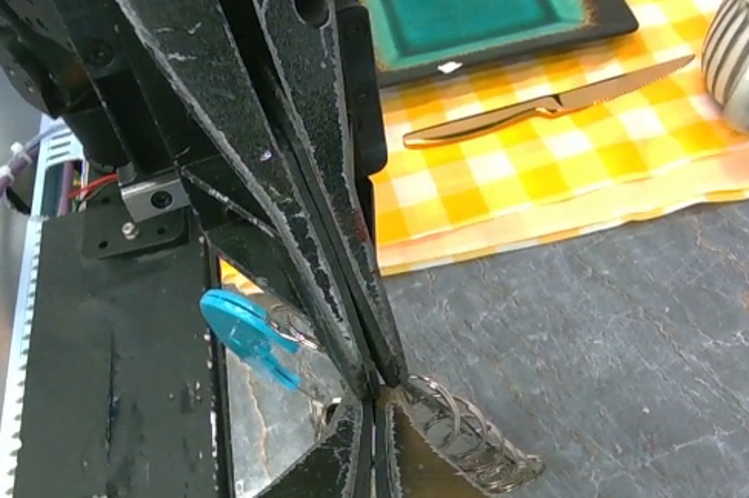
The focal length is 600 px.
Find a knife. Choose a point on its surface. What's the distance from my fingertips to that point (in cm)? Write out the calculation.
Where the fingertips would meet: pixel (377, 402), depth: about 14.9 cm
Knife: pixel (552, 105), depth: about 41.4 cm
Forward = object depth - fingertip depth = 41.4 - 14.9 = 26.5 cm
Right of the fingertips: about 11.8 cm
Down from the fingertips: about -16.8 cm
Straight-line distance = sqrt(forward^2 + right^2 + down^2) = sqrt(26.5^2 + 11.8^2 + (-16.8)^2) = 33.5 cm
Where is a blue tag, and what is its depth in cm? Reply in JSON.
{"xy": [239, 323], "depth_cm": 18.6}
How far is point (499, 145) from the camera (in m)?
0.403
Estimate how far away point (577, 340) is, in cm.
33.2
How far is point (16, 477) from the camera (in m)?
0.329
